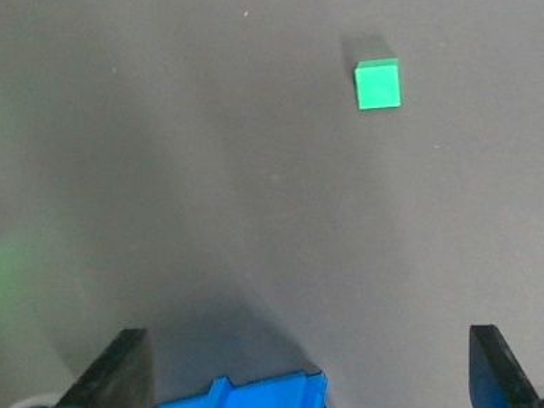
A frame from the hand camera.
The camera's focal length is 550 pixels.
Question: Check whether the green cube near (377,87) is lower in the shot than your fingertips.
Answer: no

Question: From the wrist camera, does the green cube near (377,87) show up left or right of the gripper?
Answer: right

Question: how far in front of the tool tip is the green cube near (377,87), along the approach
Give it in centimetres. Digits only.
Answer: 33.1

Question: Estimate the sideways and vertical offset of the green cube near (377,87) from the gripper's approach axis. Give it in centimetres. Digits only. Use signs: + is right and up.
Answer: (3.8, 9.6)

